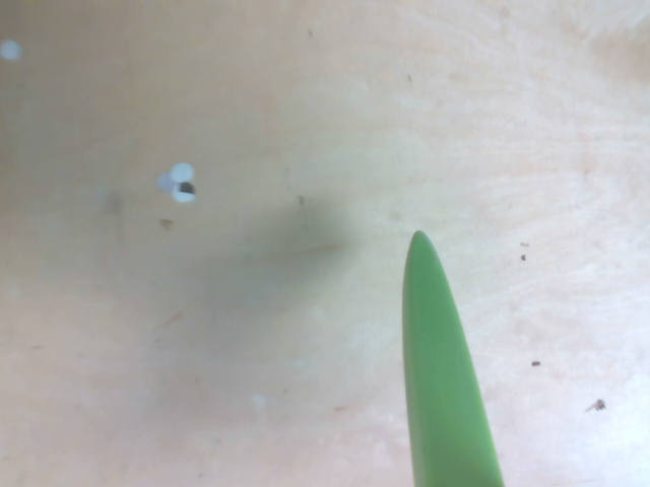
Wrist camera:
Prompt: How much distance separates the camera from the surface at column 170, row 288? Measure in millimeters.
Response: It's roughly 251 mm from the lens.

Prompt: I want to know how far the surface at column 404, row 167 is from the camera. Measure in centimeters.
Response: It's about 25.2 cm away.

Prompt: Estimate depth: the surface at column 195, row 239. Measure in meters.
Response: I'd say 0.252 m.

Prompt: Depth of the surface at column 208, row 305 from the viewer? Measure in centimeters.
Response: Approximately 25.1 cm.

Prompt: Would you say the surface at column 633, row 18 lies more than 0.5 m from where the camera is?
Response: nope

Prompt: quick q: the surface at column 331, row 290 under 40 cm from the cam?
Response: yep

